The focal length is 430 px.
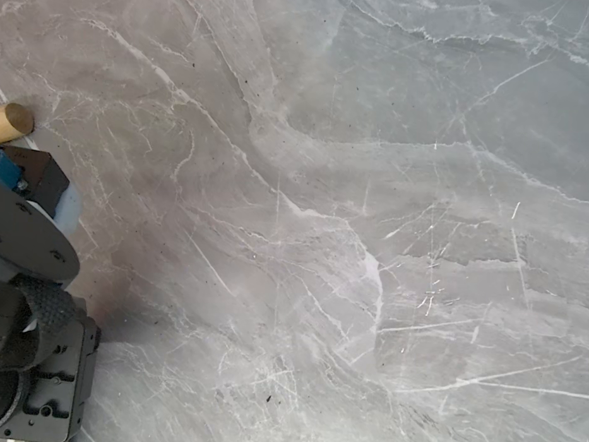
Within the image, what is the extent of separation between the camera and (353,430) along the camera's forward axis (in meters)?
0.28

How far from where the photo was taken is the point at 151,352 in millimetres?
342

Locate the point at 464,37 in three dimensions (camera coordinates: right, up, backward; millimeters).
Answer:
(128, 128, -311)

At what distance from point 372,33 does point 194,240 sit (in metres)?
0.21

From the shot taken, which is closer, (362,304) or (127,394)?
(362,304)

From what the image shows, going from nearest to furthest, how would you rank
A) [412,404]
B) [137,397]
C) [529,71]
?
[412,404]
[529,71]
[137,397]

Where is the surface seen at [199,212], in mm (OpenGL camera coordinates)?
(-72, 5, -355)

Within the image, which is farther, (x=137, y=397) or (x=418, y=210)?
(x=137, y=397)

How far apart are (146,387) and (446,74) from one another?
1.030 ft

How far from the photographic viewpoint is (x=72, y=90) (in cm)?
42.7

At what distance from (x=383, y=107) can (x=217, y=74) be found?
14.5 cm

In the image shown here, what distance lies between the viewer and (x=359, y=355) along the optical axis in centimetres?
28.6

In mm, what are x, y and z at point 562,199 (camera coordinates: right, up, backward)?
(179, 14, -262)

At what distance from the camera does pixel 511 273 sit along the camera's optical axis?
0.862 feet

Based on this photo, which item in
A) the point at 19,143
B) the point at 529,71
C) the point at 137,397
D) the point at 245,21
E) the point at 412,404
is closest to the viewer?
the point at 412,404

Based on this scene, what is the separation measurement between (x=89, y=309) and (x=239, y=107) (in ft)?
0.64

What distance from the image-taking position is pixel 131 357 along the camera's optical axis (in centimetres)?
34.6

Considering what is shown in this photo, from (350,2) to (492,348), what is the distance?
271mm

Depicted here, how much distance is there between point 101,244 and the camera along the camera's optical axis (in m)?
0.38

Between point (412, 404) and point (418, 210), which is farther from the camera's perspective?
point (418, 210)

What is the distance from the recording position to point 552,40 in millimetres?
288

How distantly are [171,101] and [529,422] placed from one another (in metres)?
0.36

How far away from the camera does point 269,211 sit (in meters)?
0.33
